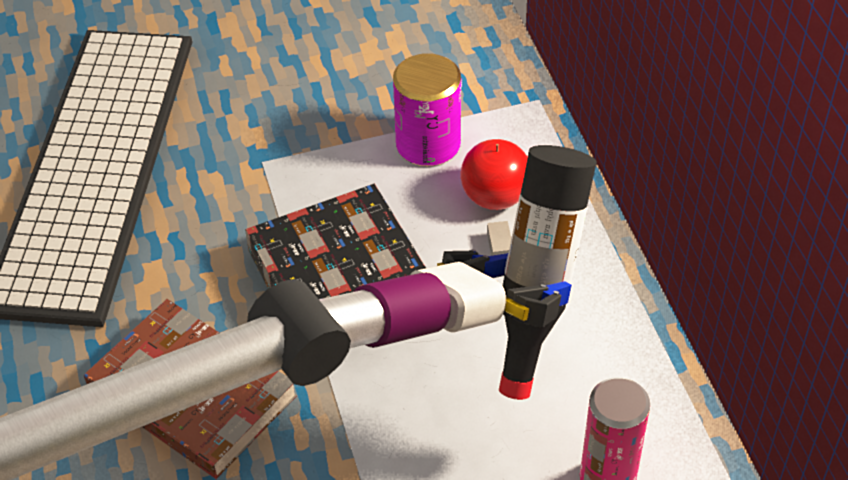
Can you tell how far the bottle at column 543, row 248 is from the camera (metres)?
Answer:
~1.25 metres
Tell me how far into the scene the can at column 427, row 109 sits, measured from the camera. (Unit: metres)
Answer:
~1.54 metres
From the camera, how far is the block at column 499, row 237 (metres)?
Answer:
~1.52 metres
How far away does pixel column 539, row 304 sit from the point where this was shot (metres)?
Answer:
~1.20 metres
